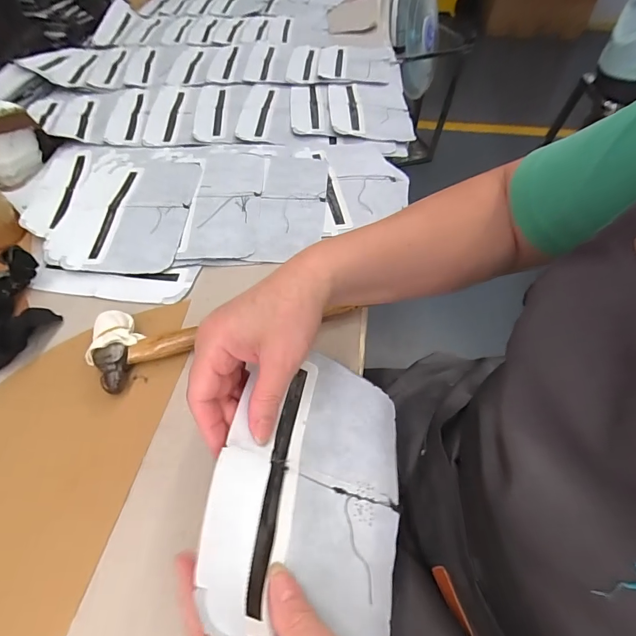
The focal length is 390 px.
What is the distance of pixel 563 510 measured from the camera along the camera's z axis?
0.680 ft

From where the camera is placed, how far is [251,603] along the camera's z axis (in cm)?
20.3

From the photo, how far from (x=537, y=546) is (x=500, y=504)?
1.22 inches

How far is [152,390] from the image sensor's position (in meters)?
0.341

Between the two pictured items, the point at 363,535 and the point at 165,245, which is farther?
the point at 165,245

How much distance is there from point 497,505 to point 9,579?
31.7cm

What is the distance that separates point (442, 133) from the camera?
2.448 m

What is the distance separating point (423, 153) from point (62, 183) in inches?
86.41

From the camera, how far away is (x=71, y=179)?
52.1 centimetres

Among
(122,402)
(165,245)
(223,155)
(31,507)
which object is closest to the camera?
(31,507)

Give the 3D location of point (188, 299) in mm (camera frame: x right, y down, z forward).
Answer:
(-137, -20, 402)

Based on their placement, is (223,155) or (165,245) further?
(223,155)

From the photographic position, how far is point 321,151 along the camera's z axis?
57.9 cm

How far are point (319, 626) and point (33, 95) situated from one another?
2.883 feet

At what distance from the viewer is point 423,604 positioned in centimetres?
34.3

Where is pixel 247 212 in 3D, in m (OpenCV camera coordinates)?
(-0.089, -0.131, 0.475)

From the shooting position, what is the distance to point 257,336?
243 millimetres

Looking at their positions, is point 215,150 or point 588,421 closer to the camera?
point 588,421

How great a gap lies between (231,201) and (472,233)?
0.297 m

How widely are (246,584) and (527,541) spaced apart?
0.496 ft

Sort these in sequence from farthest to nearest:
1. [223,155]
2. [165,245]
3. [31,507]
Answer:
[223,155], [165,245], [31,507]

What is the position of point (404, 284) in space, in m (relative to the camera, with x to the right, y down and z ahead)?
(0.070, -0.028, 0.324)

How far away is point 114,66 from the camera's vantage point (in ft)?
2.403
